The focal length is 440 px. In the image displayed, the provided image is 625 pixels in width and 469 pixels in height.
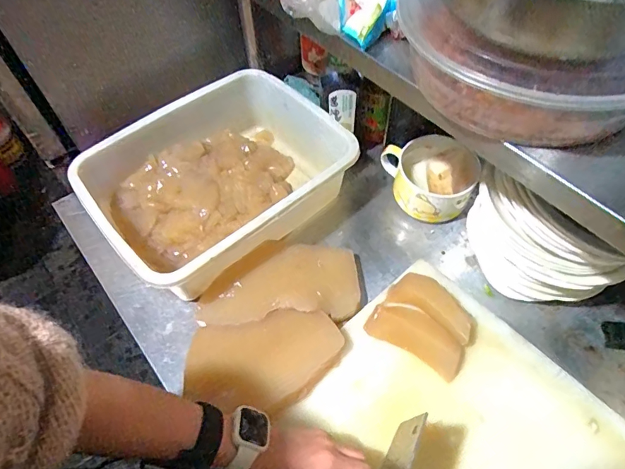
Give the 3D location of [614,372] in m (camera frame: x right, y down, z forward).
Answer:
(0.421, 0.193, 0.614)

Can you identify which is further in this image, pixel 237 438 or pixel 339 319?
pixel 339 319

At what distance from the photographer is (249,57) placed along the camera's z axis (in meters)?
0.91

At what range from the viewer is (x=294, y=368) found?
0.57 meters

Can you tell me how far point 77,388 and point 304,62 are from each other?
0.82 m

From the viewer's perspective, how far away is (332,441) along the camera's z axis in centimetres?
47.5

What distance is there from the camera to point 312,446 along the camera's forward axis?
0.46 m

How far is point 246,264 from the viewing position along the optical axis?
686mm

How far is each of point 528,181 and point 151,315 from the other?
1.841ft

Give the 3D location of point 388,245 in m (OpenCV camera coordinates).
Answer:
(0.130, 0.019, 0.756)

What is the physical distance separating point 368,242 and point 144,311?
14.99 inches

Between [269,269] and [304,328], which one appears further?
[269,269]

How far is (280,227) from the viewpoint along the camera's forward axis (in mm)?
665

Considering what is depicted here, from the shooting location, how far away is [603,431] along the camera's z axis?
553 millimetres

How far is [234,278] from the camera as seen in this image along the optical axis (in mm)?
685

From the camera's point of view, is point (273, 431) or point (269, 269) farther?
point (269, 269)

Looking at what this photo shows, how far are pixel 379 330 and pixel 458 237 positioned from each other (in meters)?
0.24

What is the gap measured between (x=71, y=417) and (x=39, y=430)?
0.063 ft

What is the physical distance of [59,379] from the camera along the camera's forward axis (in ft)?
0.98

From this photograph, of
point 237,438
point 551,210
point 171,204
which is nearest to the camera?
point 237,438

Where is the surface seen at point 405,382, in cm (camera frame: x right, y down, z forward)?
(12.2, 19.6, 58.3)

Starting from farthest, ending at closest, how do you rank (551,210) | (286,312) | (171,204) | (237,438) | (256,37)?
(256,37), (171,204), (286,312), (551,210), (237,438)

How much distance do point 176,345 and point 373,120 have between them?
523mm
